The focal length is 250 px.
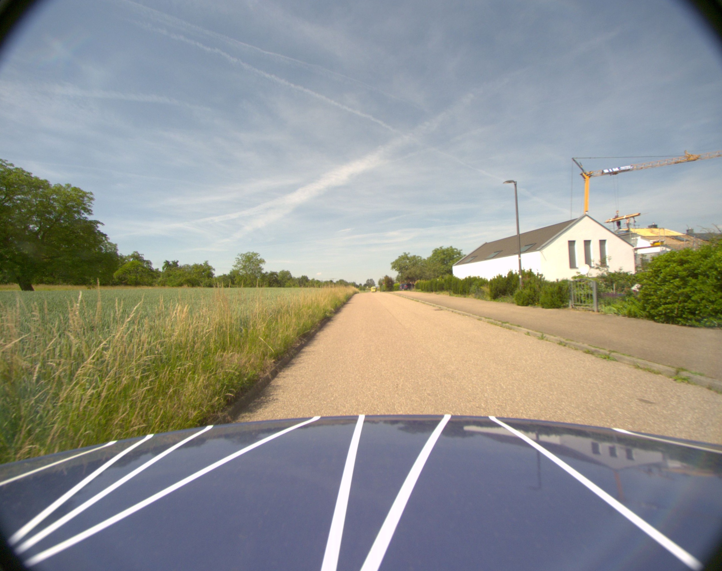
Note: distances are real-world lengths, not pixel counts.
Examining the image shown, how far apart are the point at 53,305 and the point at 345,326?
962 centimetres

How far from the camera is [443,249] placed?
51.4m

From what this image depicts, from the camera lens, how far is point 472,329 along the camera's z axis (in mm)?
8631

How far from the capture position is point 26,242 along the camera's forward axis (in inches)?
1120

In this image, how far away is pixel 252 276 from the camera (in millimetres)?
75576

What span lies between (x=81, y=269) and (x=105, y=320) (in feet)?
124

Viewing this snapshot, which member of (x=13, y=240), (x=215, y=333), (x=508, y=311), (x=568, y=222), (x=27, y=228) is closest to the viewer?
(x=215, y=333)

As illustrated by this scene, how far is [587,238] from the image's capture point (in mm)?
21121

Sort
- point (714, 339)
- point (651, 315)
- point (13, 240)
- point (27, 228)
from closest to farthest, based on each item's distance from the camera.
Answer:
1. point (714, 339)
2. point (651, 315)
3. point (13, 240)
4. point (27, 228)

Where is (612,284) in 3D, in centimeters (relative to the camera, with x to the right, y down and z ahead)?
(1228, -18, 1243)

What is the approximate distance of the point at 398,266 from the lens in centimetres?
4862

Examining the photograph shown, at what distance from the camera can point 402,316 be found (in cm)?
1284

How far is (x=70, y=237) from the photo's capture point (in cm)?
3215

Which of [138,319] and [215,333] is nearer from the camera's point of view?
[215,333]

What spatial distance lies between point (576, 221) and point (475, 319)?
19095 mm

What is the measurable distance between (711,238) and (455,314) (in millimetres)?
8559

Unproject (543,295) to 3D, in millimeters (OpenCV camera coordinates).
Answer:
(7927, 328, 11105)

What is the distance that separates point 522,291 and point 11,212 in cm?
4782

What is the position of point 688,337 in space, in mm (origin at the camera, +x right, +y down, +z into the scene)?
(7368, 1100, 5725)

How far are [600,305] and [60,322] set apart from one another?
16926mm

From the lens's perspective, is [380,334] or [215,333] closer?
[215,333]

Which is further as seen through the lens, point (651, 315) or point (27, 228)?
point (27, 228)

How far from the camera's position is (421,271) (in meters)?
44.1
